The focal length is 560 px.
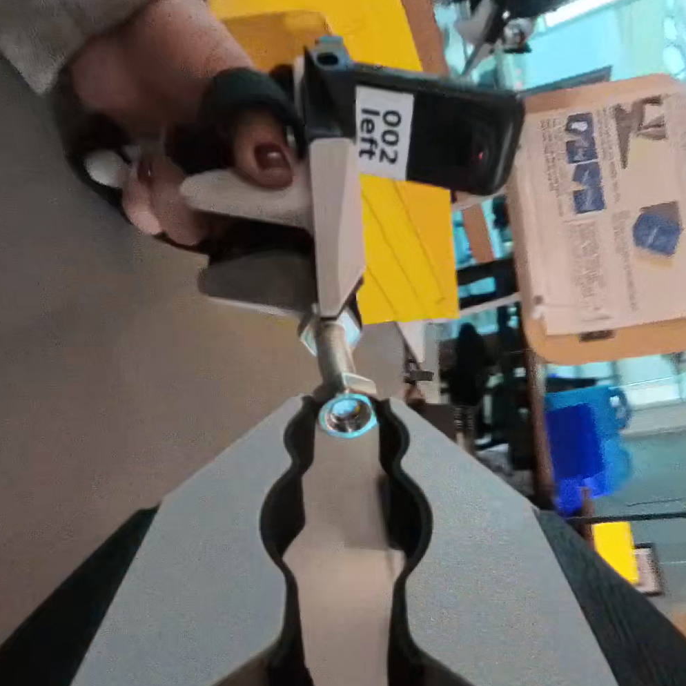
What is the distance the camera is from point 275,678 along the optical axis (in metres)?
0.064

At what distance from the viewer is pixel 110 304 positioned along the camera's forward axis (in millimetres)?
259

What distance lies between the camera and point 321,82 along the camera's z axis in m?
0.212

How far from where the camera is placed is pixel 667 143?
2.367 ft

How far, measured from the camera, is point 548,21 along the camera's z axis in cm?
495.8

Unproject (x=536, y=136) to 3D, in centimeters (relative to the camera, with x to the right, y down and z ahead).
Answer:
(23.8, -24.1, 74.8)

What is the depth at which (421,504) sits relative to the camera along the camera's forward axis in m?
0.093

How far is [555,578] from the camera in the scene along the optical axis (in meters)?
0.076

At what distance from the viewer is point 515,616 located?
70 mm

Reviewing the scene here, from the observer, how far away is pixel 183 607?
0.072 meters
